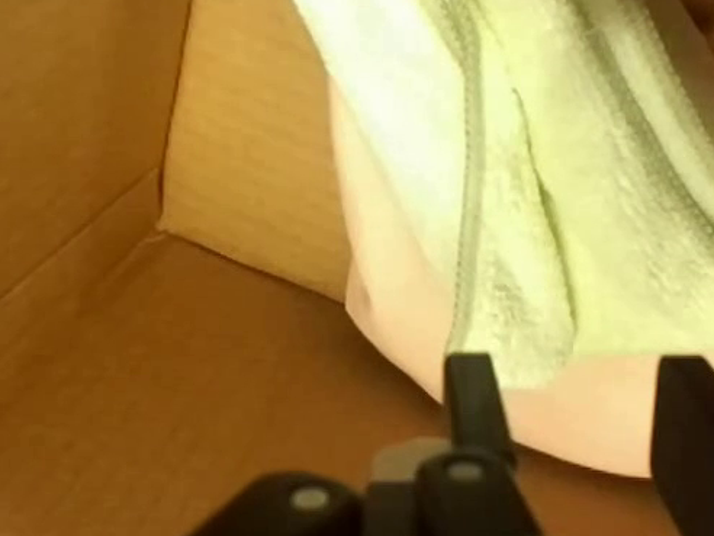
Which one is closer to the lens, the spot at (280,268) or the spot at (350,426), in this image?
The spot at (350,426).
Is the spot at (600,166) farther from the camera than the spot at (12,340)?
No.
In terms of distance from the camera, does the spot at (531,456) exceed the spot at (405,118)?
Yes.
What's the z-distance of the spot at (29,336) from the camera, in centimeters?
Around 35.3 centimeters.
